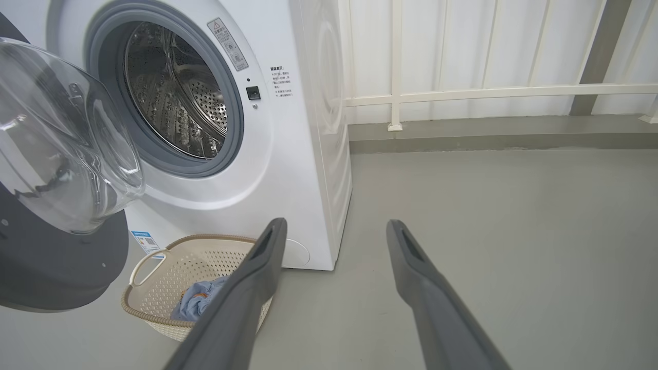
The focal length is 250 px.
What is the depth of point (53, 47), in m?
0.425
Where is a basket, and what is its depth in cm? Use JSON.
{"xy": [205, 264], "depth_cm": 64.0}
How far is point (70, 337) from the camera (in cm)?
55.6
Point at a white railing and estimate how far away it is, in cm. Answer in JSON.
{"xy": [462, 92], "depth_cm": 106.2}
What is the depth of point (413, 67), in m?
1.092
